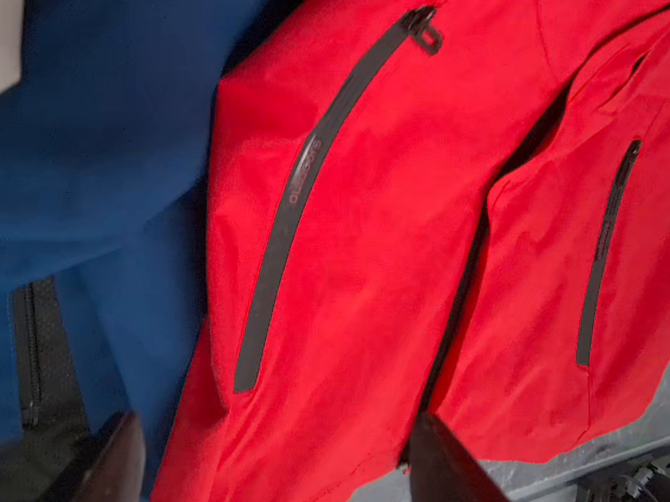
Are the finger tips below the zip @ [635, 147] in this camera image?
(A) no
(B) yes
B
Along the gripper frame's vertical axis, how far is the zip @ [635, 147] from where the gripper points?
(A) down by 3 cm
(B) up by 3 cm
A
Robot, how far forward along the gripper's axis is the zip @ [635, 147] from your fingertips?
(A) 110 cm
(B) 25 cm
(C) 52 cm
B
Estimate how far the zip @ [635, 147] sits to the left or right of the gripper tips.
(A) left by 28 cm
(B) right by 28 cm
B
